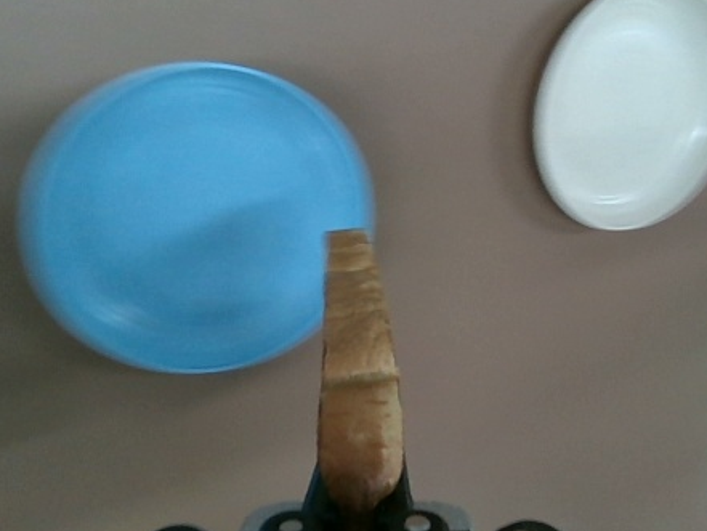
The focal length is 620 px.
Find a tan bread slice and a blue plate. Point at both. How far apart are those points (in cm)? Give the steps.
Tan bread slice: pixel (359, 406), depth ≈ 13.0 cm
Blue plate: pixel (185, 194), depth ≈ 38.7 cm
Difference in the image plane ≈ 14.2 cm
Depth difference = 38.7 − 13.0 = 25.7 cm
Total distance = √(difference in the image plane² + depth difference²) = √(14.2² + 25.7²) = 29.4 cm
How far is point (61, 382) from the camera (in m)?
0.40
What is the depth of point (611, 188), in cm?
52.2
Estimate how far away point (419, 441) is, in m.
0.54
